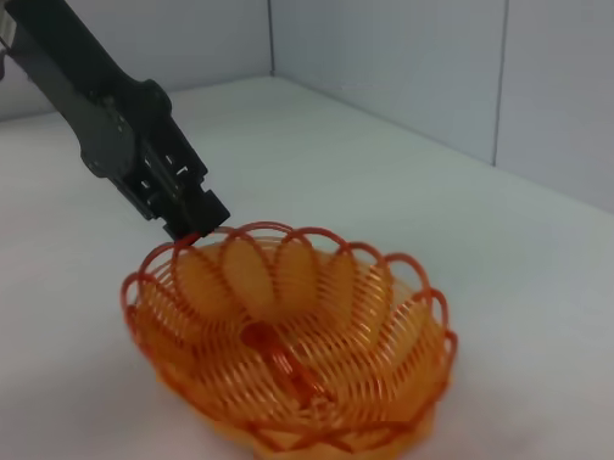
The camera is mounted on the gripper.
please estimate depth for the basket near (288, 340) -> Close to 14.5 in.
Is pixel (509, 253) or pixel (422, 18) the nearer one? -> Pixel (509, 253) is closer.
